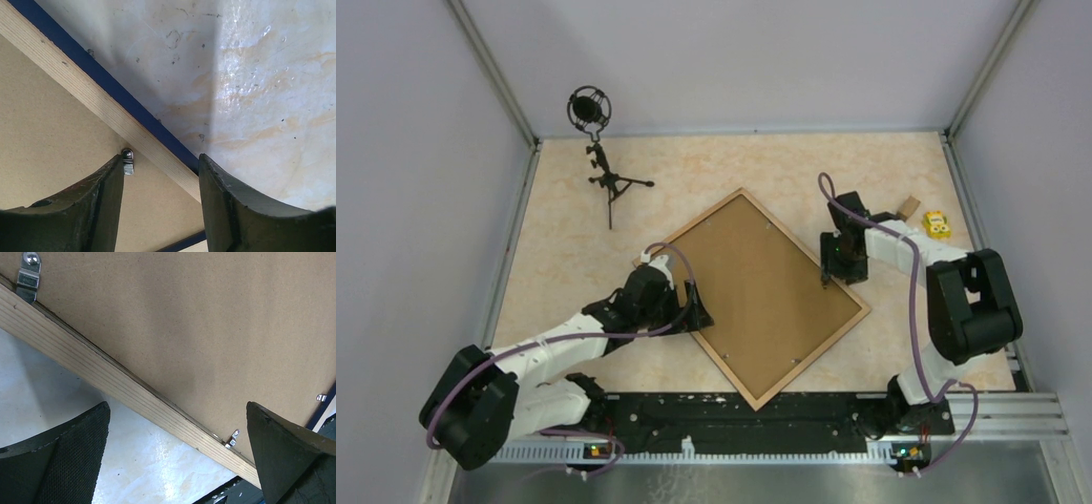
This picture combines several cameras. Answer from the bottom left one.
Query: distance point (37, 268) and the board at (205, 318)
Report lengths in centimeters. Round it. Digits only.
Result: 10
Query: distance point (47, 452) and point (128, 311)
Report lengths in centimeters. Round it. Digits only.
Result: 9
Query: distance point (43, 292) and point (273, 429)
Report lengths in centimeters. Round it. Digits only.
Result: 13
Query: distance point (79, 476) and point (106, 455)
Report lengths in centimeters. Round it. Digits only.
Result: 6
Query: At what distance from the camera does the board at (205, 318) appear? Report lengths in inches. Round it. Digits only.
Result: 7
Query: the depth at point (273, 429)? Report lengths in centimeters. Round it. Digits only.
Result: 10
